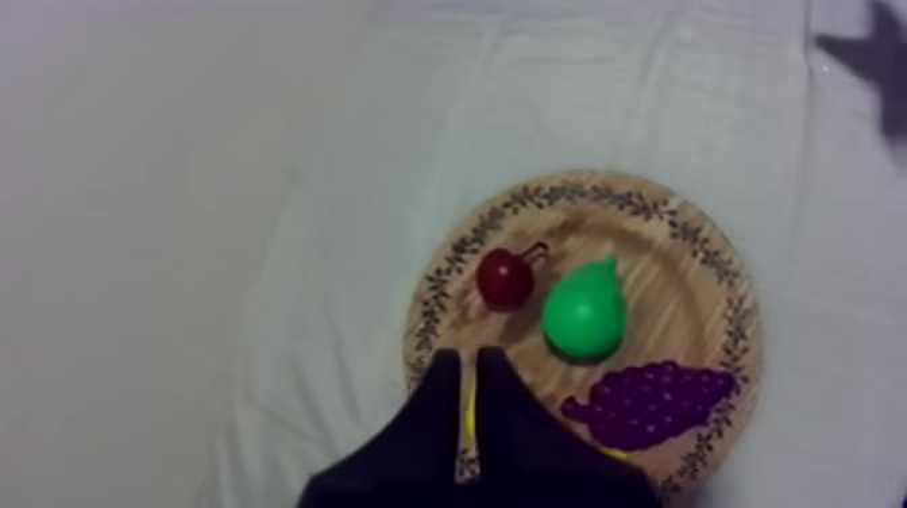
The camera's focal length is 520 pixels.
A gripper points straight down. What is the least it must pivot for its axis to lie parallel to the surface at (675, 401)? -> 86 deg
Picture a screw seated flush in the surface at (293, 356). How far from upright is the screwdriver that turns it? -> 0 deg
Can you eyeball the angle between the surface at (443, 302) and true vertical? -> 82 deg
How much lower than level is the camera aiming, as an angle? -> 61 deg
